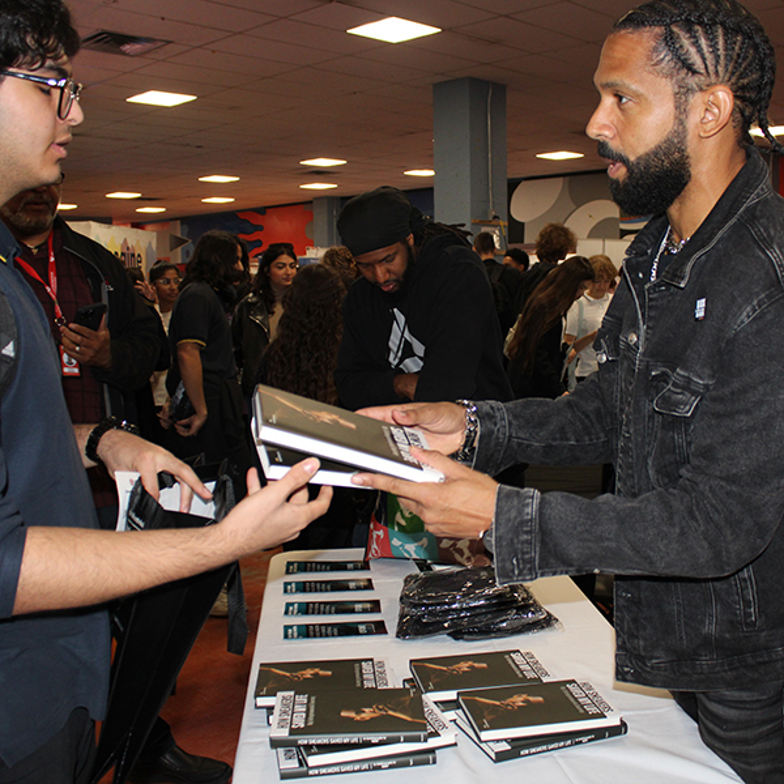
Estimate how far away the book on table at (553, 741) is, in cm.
130.8
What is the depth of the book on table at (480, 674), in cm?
154.7
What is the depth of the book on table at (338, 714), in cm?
133.0
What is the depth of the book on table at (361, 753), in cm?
127.1
